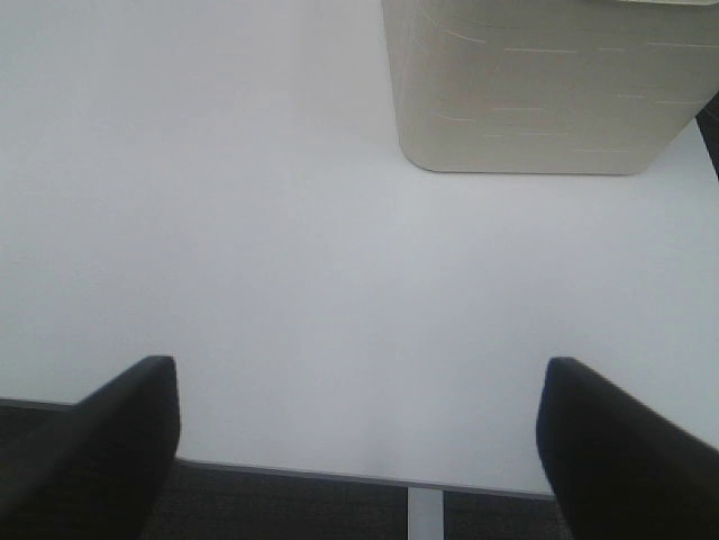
Point (172,52) sits deeper in the scene than point (554,514), by 19.3 centimeters.
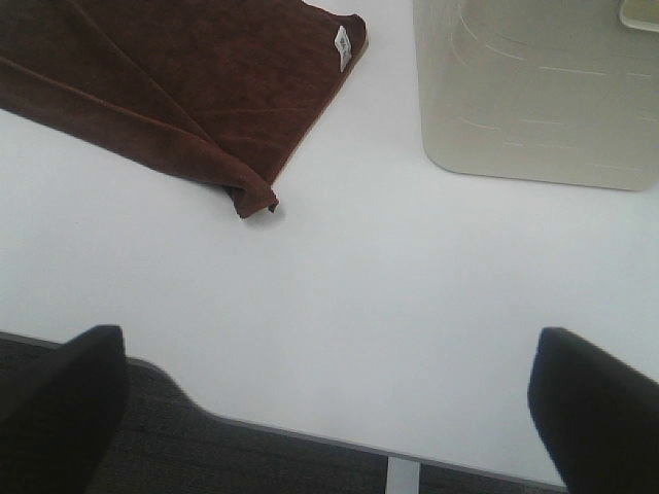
Point (384,116) sits deeper in the scene than point (213,157), by 7.4 centimeters.
